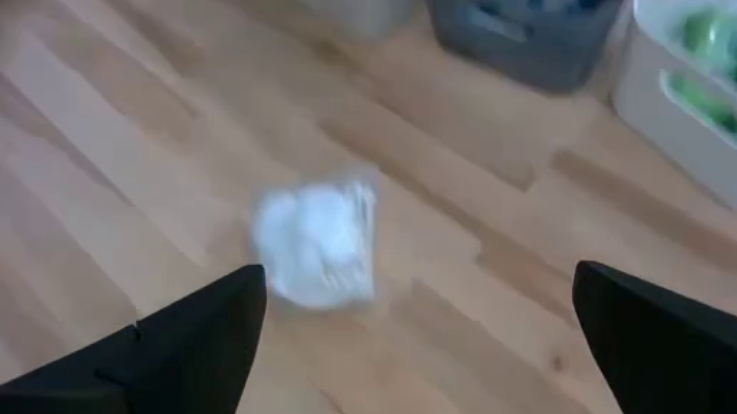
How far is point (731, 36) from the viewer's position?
11.41 inches

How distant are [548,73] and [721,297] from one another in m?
0.17

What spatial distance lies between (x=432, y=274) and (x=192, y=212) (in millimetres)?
179

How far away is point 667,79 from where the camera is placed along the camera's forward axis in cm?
25.3

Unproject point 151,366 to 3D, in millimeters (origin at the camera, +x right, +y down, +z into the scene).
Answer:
(-30, 22, 65)

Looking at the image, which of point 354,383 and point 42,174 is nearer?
point 354,383

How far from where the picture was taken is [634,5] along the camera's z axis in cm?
24.7

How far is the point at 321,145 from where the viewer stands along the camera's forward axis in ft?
1.14

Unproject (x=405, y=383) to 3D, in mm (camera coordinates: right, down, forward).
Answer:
(21, 101, 267)

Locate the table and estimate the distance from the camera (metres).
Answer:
[432,184], 0.317 metres

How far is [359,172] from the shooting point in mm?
331

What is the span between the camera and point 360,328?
0.28m

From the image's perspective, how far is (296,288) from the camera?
0.29 meters

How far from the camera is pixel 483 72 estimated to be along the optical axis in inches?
13.67

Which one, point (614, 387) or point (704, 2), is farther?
point (704, 2)

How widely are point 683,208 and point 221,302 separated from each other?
0.959 ft

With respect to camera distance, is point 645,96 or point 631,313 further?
point 645,96

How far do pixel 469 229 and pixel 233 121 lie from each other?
0.20 metres
